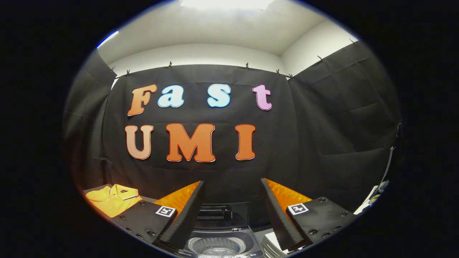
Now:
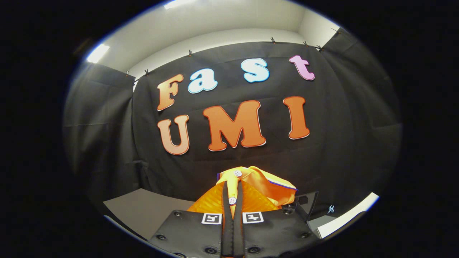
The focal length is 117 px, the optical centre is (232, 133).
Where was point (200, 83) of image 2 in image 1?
[169, 98]
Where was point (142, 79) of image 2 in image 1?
[122, 78]
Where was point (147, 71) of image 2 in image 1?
[128, 72]
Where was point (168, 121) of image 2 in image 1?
[135, 127]
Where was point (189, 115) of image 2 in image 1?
[154, 126]
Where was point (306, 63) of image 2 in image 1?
[268, 93]
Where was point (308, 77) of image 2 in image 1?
[264, 107]
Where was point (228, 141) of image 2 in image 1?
[183, 154]
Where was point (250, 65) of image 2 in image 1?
[215, 90]
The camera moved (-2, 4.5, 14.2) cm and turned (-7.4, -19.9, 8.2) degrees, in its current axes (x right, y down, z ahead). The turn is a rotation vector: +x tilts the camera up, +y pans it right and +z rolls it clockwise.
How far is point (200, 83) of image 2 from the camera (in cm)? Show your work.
Same point in image 1: (169, 98)
Lens distortion: too large to triangulate
Estimated depth ≈ 82.7 cm
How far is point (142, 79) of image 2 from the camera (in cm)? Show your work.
Same point in image 1: (122, 78)
Lens distortion: too large to triangulate
Estimated depth ≈ 90.8 cm
